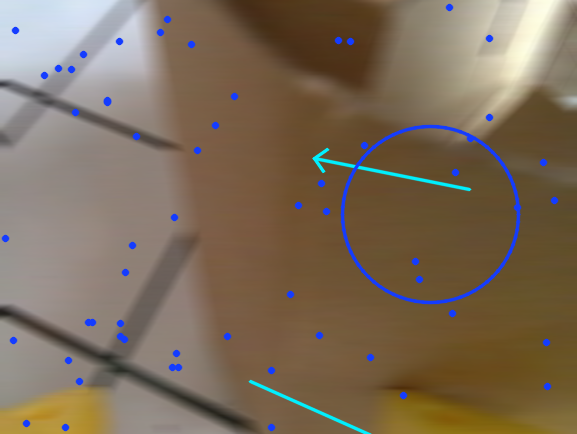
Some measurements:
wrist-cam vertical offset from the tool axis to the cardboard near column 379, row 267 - up by 4 cm
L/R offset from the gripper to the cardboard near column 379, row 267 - right by 2 cm
